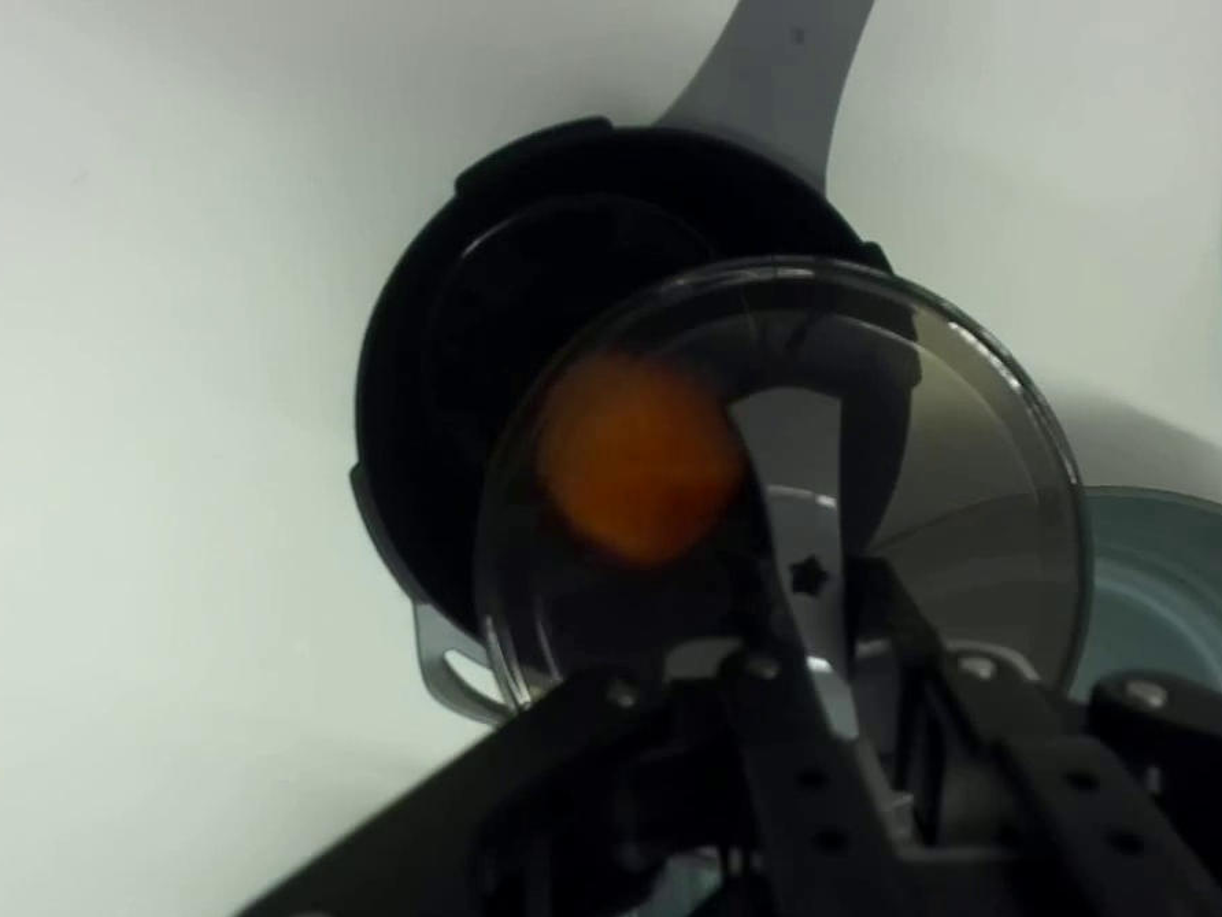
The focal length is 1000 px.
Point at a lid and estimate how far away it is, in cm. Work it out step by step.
Position in the image: (785, 422)
Endpoints: (486, 486), (1073, 465)
Size in pixels = sqrt((1073 - 486)^2 + (486 - 465)^2) = 587 px
True size ≈ 10.8 cm
Distance = focal length * true size / size in pixels = 1000 * 10.8 / 587 = 18.4 cm
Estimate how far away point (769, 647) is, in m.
0.13
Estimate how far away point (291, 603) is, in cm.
28.6
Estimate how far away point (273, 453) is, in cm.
27.4
